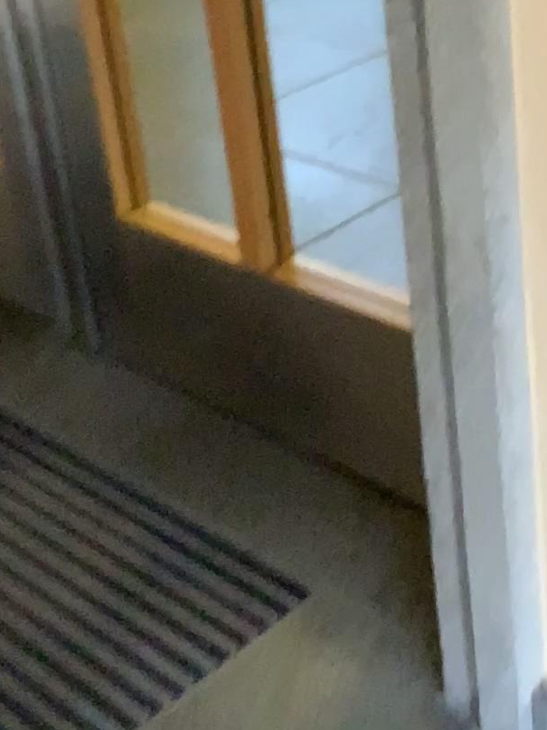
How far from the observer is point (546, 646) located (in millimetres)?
1740

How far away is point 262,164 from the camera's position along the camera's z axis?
216cm

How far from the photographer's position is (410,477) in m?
2.21

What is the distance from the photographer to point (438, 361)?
162 cm

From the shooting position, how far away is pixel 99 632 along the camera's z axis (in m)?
2.10

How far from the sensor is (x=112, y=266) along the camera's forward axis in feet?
8.82

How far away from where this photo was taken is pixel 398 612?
206 cm

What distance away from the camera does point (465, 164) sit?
148 cm

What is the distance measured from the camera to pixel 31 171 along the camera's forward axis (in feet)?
8.58

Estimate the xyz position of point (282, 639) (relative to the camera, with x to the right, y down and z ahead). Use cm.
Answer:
(1, 37, 204)
